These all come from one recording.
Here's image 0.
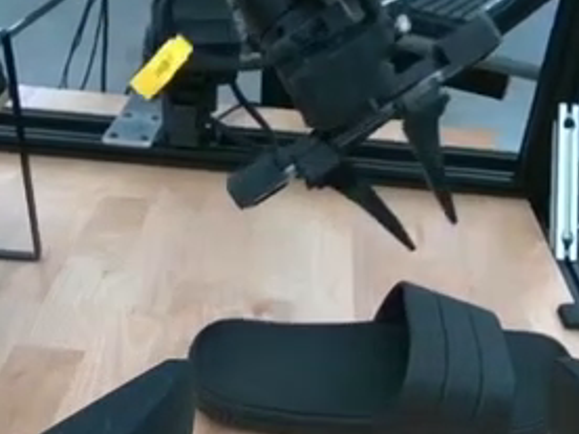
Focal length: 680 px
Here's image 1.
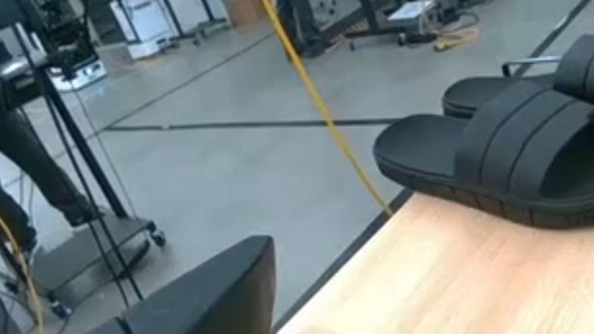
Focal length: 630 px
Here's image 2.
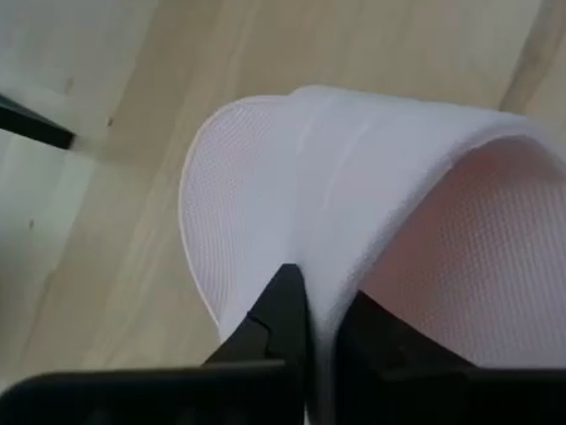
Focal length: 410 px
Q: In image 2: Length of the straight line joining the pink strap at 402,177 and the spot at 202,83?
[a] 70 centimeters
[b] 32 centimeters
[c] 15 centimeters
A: c
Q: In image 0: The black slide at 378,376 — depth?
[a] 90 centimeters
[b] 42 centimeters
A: b
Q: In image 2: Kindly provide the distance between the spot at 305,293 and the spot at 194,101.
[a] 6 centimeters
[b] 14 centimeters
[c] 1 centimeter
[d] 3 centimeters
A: b
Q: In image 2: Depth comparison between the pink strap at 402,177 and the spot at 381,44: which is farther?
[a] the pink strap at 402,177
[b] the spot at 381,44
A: b
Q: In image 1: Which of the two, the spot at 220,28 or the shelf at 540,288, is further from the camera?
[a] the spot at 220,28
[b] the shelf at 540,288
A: a
